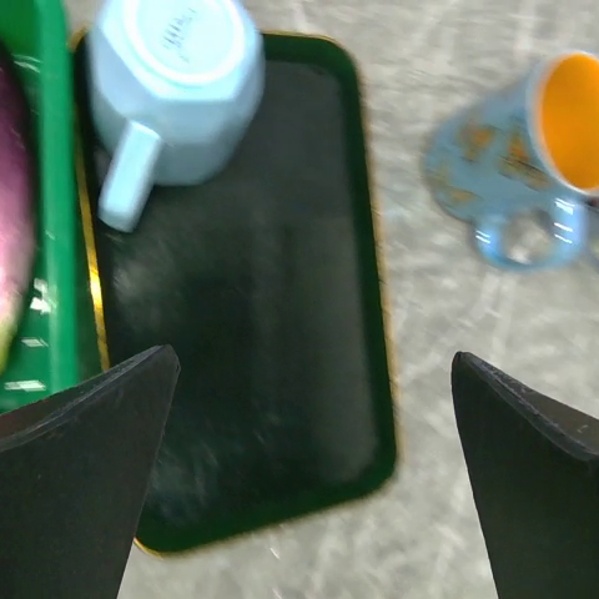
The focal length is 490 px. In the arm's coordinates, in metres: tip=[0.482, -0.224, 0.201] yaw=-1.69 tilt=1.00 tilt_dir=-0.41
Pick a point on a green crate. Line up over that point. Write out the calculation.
Green crate: pixel (31, 25)
Going straight down, the gripper lands at: (209, 344)
Error right in the picture: about -0.100 m
Error up in the picture: about 0.158 m
Picture right, in the arm's axes = (cos(yaw), sin(yaw)) = (cos(-1.69), sin(-1.69)) = (-0.119, -0.993)
Picture up, in the arm's axes = (-sin(yaw), cos(yaw)) = (0.993, -0.119)
Move = error right * picture right + error up * picture up = -0.100 * (-0.119, -0.993) + 0.158 * (0.993, -0.119) = (0.169, 0.080) m
Goal = tip + move = (0.482, -0.224) + (0.169, 0.080) = (0.651, -0.144) m
Length of the move = sqrt(0.169^2 + 0.080^2) = 0.187 m
Lined up to begin with (within 0.02 m)? 0.187 >= 0.02, so no
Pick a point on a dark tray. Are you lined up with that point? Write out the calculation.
Dark tray: pixel (248, 271)
Going straight down, the gripper lands at: (209, 344)
Error right in the picture: about 0.024 m
Error up in the picture: about 0.048 m
Picture right, in the arm's axes = (cos(yaw), sin(yaw)) = (cos(-1.69), sin(-1.69)) = (-0.119, -0.993)
Picture up, in the arm's axes = (-sin(yaw), cos(yaw)) = (0.993, -0.119)
Move = error right * picture right + error up * picture up = 0.024 * (-0.119, -0.993) + 0.048 * (0.993, -0.119) = (0.045, -0.030) m
Goal = tip + move = (0.482, -0.224) + (0.045, -0.030) = (0.527, -0.254) m
Length of the move = sqrt(0.045^2 + (-0.030)^2) = 0.054 m
Lined up (within 0.02 m)? 0.054 >= 0.02, so no
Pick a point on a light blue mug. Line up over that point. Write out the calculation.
Light blue mug: pixel (492, 149)
Going straight down, the gripper lands at: (209, 344)
Error right in the picture: about 0.154 m
Error up in the picture: about 0.123 m
Picture right, in the arm's axes = (cos(yaw), sin(yaw)) = (cos(-1.69), sin(-1.69)) = (-0.119, -0.993)
Picture up, in the arm's axes = (-sin(yaw), cos(yaw)) = (0.993, -0.119)
Move = error right * picture right + error up * picture up = 0.154 * (-0.119, -0.993) + 0.123 * (0.993, -0.119) = (0.104, -0.168) m
Goal = tip + move = (0.482, -0.224) + (0.104, -0.168) = (0.586, -0.392) m
Length of the move = sqrt(0.104^2 + (-0.168)^2) = 0.198 m
Lined up to begin with (within 0.02 m)? 0.198 >= 0.02, so no
